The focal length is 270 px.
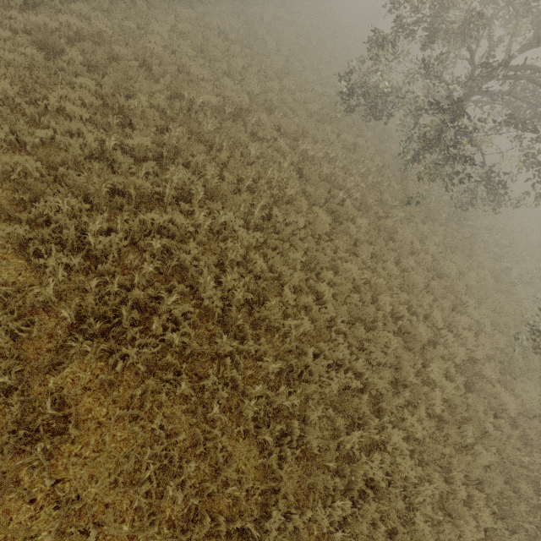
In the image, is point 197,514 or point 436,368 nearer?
point 197,514

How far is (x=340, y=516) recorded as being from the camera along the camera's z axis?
15.5 ft

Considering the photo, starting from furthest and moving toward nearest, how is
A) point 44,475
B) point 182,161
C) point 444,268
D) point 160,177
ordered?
point 444,268 > point 182,161 > point 160,177 > point 44,475

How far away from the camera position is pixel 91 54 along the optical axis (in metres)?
8.32

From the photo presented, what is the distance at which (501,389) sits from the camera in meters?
7.94

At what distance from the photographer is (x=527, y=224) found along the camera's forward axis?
20344mm

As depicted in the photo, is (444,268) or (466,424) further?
(444,268)

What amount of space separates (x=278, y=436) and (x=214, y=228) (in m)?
4.94

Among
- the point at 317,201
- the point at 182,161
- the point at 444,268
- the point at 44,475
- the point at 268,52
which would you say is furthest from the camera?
the point at 268,52

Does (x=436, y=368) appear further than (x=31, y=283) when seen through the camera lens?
Yes

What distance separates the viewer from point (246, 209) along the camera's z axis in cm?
779

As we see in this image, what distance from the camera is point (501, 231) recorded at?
15711 millimetres

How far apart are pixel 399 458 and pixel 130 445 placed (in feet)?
17.2

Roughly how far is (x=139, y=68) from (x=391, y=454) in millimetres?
13627

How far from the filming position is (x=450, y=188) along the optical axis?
10500 mm

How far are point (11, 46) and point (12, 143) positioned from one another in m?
3.63

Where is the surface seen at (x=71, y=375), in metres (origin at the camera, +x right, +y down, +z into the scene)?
(-3.18, 1.68, 4.32)

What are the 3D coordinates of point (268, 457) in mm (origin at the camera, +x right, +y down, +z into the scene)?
(-38, 3396, 4906)

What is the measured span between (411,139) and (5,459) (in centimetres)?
1465

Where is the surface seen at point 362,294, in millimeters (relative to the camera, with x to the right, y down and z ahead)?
(2773, 729, 8180)

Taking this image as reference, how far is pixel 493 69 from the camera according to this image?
8734 mm

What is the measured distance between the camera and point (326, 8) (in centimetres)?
3409

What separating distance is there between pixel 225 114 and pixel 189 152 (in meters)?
3.55
